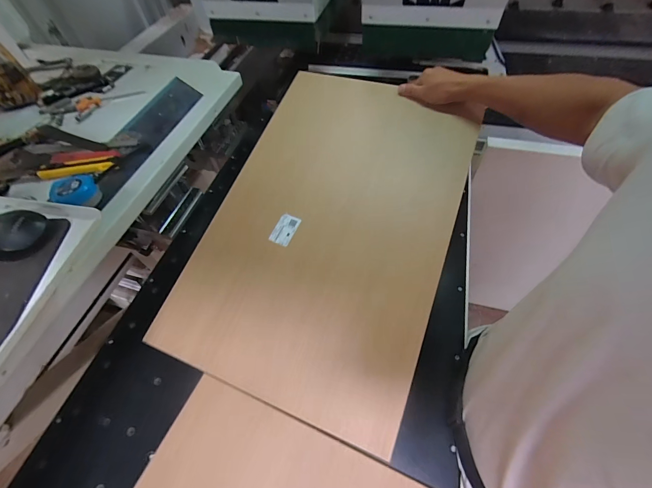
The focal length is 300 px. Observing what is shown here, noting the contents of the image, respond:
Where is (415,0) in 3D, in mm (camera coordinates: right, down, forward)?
(202, -546, 676)

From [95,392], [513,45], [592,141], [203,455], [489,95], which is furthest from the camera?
[513,45]

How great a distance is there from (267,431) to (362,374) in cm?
15.6

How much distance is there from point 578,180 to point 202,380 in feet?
3.836

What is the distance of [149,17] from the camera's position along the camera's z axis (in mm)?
1352

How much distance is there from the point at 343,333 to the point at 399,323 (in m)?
0.093

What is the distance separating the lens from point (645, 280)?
0.202 m

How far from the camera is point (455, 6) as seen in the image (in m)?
0.665

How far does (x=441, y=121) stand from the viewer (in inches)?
24.22

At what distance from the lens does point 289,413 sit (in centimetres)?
43.4

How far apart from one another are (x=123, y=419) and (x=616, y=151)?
720 mm

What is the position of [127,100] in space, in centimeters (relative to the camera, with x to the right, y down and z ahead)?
(-48.0, -34.7, 72.9)

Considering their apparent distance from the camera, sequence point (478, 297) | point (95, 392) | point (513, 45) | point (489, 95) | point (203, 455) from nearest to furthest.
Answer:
point (203, 455)
point (95, 392)
point (489, 95)
point (513, 45)
point (478, 297)

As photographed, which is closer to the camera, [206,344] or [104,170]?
[206,344]

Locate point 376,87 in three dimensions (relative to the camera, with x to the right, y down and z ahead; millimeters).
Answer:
(109, -342, 660)

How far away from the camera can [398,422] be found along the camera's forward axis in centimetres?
41.5

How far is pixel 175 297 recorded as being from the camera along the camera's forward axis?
521mm

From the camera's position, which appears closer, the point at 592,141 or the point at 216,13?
the point at 592,141

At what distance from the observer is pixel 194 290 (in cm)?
52.9

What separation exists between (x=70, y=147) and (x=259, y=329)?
21.27 inches

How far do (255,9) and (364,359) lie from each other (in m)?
0.888

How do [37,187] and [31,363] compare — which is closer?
[37,187]

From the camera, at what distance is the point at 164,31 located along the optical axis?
1236 mm
